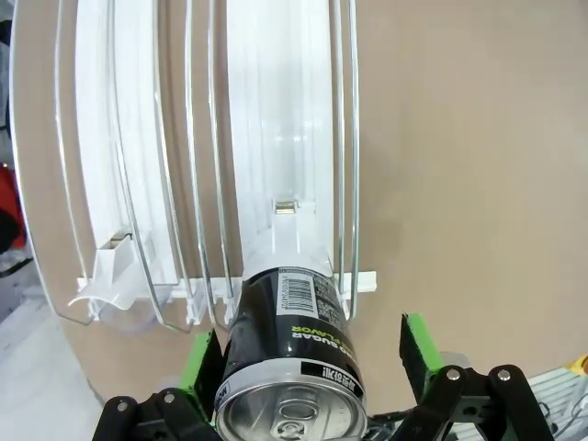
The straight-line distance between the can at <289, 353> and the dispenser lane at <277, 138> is 14.3 centimeters.
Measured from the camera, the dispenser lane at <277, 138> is 20.5 centimeters away.
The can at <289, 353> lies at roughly 9.8 centimeters from the camera.
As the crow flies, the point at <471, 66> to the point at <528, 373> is 33.8 centimeters.
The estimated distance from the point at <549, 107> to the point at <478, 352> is 23.4 centimeters.
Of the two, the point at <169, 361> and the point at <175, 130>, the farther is the point at <169, 361>.
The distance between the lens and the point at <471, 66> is 19.5 centimeters.
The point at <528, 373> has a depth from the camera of 29.6 centimeters.
